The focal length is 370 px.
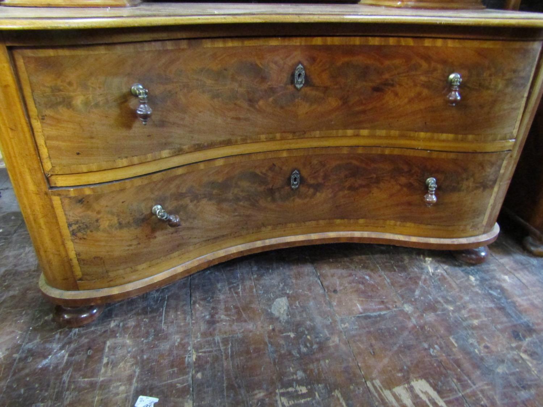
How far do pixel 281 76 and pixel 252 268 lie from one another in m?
0.58

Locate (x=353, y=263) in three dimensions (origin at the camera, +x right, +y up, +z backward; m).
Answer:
(0.26, -0.19, -1.16)

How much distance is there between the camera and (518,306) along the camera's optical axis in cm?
100

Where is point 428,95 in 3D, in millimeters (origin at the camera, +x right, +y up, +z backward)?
(376, 258, -887)

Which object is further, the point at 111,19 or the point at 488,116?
the point at 488,116

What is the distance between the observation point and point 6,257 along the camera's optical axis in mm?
1150

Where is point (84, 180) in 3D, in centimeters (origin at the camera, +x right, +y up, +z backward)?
(-37, 5, -74)

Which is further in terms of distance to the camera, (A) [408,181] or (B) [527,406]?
(A) [408,181]

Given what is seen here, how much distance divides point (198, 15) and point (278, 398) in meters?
0.78

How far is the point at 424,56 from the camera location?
84 centimetres

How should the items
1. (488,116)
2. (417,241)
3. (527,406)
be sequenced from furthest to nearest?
(417,241) → (488,116) → (527,406)

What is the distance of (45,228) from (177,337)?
39cm

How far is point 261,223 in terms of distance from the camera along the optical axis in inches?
39.4

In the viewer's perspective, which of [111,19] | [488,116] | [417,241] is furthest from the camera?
[417,241]

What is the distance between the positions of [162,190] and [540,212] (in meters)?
1.16

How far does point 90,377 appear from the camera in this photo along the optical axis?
32.0 inches

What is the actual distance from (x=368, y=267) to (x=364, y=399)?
1.43 ft

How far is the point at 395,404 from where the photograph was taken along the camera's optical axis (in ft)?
2.52

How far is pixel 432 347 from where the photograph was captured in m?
0.89

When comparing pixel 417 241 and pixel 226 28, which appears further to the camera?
pixel 417 241

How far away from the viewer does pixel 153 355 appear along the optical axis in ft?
2.83

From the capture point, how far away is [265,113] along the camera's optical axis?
0.85 metres

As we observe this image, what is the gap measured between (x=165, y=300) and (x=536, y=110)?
1133 millimetres
